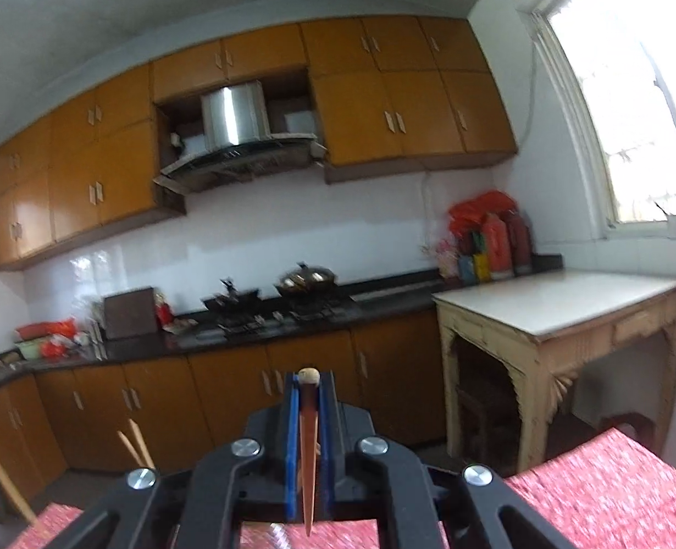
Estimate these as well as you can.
Query: How far into the scene is pixel (587, 184), counting from the camera?
Result: about 4ft
Query: The pale side table at (557, 309) closer than 1ft to the lens? True or false?
Result: false
Query: depth from camera for pixel (436, 221)
Result: about 6ft
Query: Depth of pixel (187, 361) from the viewer?
Result: about 4ft
Query: Relative to the camera, is pixel (229, 215) farther off than pixel (119, 188)? True or false?
Result: true
